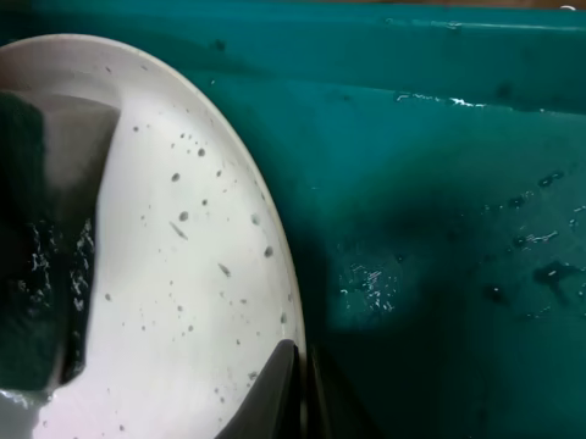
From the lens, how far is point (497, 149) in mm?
94

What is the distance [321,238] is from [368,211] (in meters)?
0.014

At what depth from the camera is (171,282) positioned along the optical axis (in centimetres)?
11.8

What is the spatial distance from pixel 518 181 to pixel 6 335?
159 millimetres

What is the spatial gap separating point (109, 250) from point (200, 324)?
0.135 ft

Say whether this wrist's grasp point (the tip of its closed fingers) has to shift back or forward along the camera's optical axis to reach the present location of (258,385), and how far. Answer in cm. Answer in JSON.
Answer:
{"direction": "back", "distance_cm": 2.5}

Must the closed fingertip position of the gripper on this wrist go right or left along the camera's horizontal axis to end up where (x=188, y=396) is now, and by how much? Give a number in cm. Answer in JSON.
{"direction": "left", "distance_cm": 3.1}

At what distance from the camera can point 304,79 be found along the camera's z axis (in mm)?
112

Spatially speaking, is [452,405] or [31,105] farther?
[31,105]

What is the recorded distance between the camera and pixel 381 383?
99mm

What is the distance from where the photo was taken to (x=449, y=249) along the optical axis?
0.313 feet

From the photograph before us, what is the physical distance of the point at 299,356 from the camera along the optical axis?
0.095 metres

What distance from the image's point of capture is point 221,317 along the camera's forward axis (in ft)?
0.363

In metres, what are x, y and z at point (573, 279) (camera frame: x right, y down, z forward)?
(0.062, 0.013, 0.086)

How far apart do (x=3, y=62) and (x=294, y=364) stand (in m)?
0.145

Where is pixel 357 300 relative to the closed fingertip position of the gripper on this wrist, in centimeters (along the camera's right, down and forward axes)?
(1.5, -1.4, 0.7)

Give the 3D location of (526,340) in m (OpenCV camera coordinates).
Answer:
(0.053, 0.028, 0.088)

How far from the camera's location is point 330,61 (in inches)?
4.14

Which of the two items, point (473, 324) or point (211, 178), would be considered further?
point (211, 178)

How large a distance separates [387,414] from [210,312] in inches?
2.11

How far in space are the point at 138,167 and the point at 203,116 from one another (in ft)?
0.090

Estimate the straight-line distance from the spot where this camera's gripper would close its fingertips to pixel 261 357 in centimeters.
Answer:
1.4

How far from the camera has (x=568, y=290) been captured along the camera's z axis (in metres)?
0.086

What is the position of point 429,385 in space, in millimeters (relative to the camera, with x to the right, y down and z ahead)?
(33, 40, 95)

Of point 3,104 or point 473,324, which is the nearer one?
point 473,324
